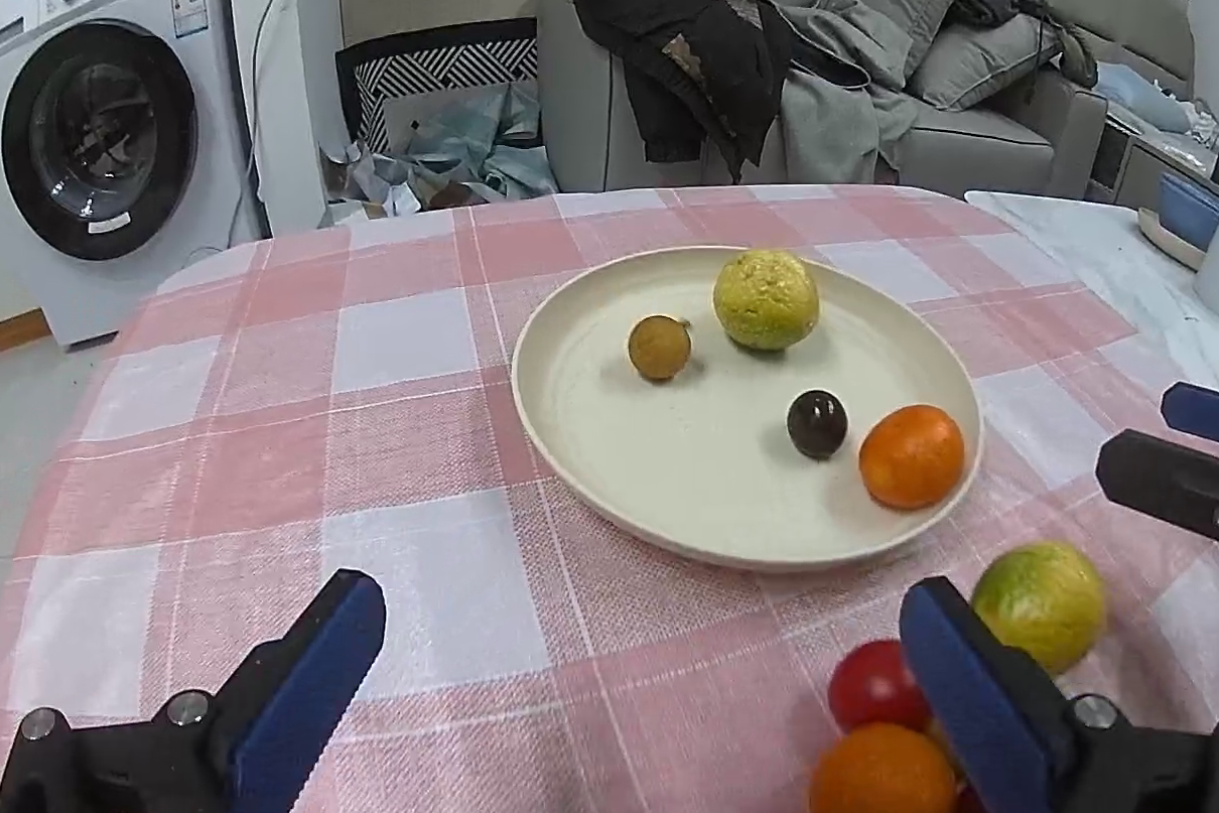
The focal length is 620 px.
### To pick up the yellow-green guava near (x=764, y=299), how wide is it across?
4.8 centimeters

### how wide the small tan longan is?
2.8 centimeters

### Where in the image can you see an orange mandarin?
(x=911, y=456)

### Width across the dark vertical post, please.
not in view

